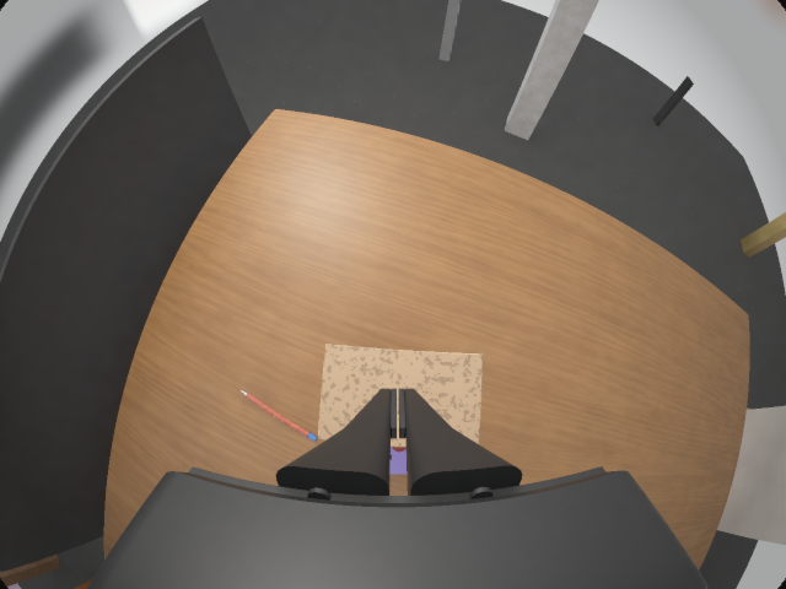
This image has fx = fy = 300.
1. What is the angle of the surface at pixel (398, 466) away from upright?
90°.
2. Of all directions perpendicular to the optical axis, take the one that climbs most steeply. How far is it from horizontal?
17°.
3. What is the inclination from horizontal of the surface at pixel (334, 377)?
0°.
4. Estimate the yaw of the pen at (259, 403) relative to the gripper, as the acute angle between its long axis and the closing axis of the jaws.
27°.
